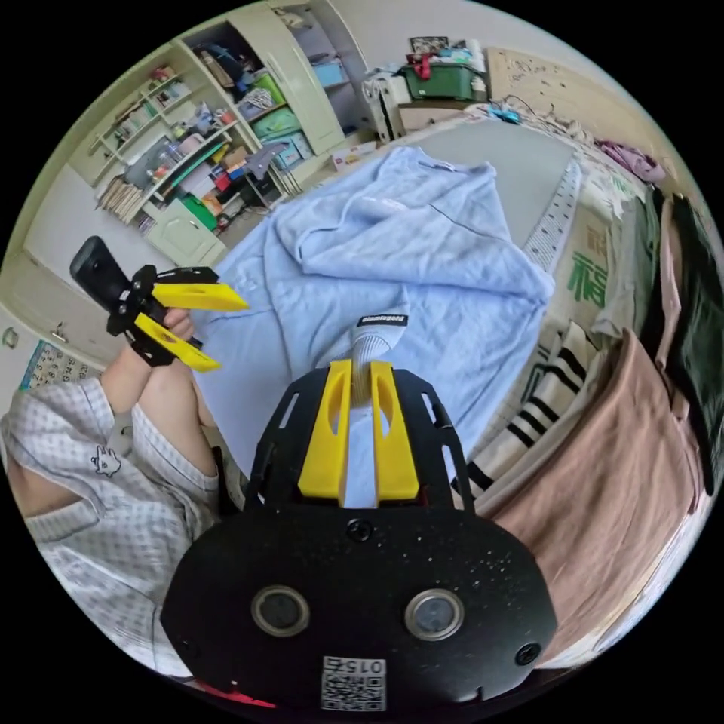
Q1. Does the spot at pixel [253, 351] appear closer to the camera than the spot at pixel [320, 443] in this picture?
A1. no

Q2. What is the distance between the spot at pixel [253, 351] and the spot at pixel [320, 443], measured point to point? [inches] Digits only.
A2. 9.2

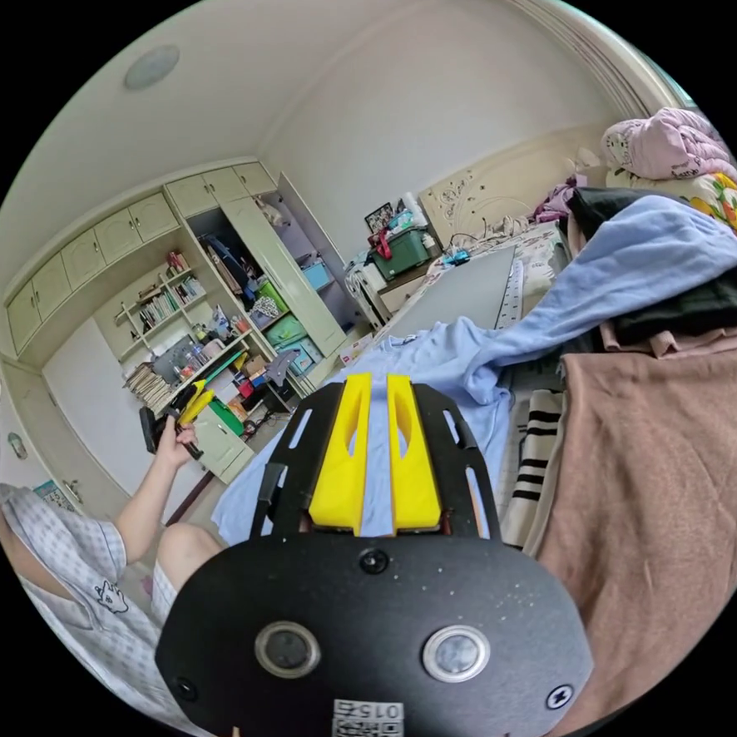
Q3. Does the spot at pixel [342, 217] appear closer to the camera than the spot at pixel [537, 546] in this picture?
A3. no

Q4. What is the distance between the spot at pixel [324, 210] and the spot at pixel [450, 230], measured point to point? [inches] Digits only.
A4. 51.6

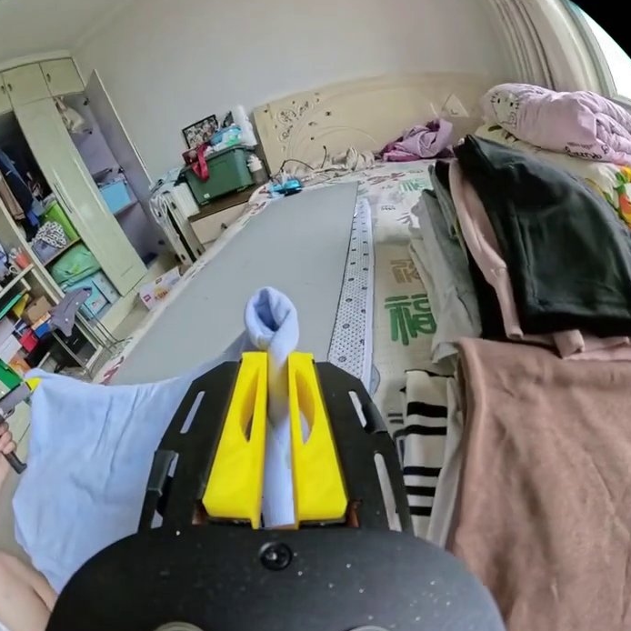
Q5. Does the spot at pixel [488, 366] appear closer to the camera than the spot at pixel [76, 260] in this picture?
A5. yes

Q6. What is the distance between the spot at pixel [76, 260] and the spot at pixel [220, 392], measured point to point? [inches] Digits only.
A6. 85.7

